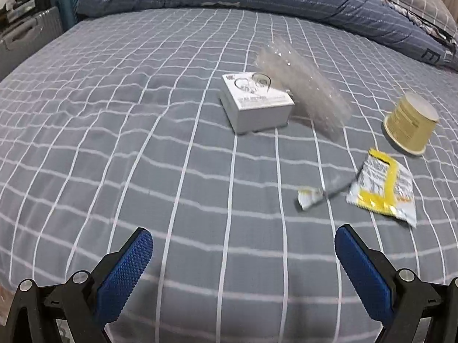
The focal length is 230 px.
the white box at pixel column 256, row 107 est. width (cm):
8.1
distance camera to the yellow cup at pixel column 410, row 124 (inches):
9.7
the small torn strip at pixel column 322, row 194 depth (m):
0.215
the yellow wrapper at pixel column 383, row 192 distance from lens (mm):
219
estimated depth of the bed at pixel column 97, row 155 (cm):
21.8
